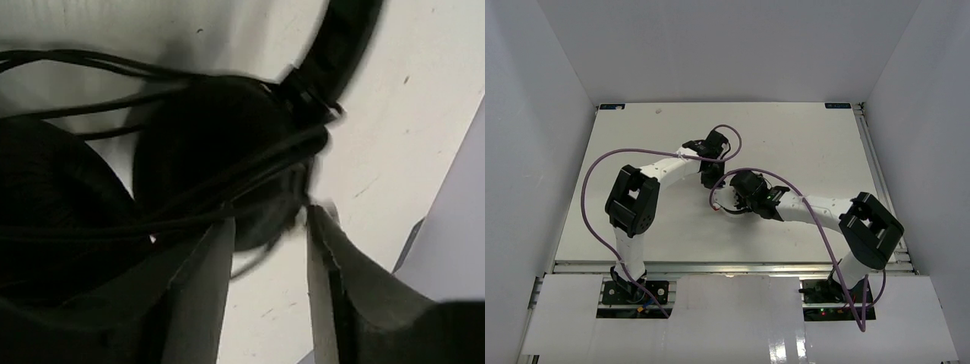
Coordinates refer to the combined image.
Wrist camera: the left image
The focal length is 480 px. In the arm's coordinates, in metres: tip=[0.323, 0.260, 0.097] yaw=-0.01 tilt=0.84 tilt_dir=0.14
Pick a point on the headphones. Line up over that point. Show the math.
Headphones: at (203, 153)
Spot straight below the gripper: (172, 141)
Gap right in the image: about 0.006 m
Gap up in the image: about -0.004 m
Image right, in the arm's axes = (cos(yaw), sin(yaw)) = (cos(-0.01), sin(-0.01)) = (1.000, -0.010)
Image up, in the arm's axes = (-sin(yaw), cos(yaw)) = (0.010, 1.000)
Move = gap right * image right + gap up * image up = 0.006 * (1.000, -0.010) + (-0.004) * (0.010, 1.000) = (0.006, -0.004) m
Goal = tip + move = (0.323, 0.260) + (0.006, -0.004) = (0.329, 0.256) m
Distance to move = sqrt(0.006^2 + (-0.004)^2) = 0.007 m
Lined up before the move (within 0.02 m)? 0.007 < 0.02, so yes
